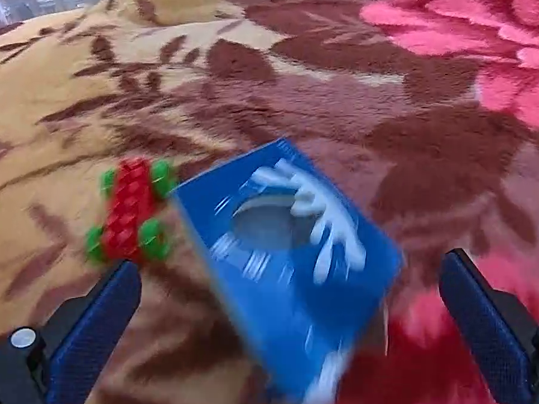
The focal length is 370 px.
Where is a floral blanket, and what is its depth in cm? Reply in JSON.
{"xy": [347, 76], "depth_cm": 24.7}
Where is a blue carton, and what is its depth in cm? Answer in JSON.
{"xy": [293, 269], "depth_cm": 10.2}
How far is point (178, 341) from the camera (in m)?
0.138
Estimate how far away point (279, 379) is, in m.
0.080
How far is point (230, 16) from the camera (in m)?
0.333
